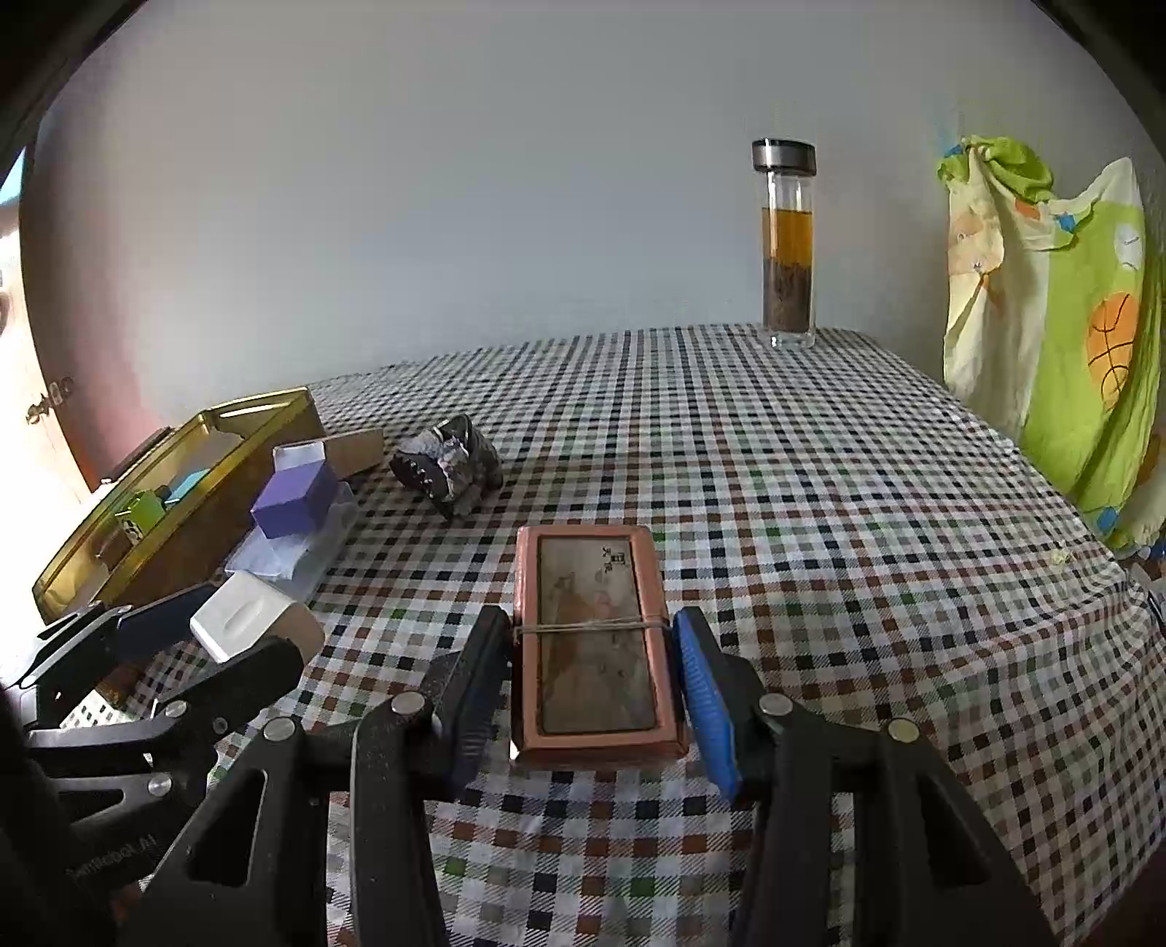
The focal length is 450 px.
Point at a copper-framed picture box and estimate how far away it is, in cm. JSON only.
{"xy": [597, 692], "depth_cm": 9.9}
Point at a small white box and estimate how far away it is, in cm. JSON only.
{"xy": [245, 613], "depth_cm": 11.1}
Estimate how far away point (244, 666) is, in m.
0.091
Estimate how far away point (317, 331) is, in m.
0.475
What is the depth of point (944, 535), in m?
0.171
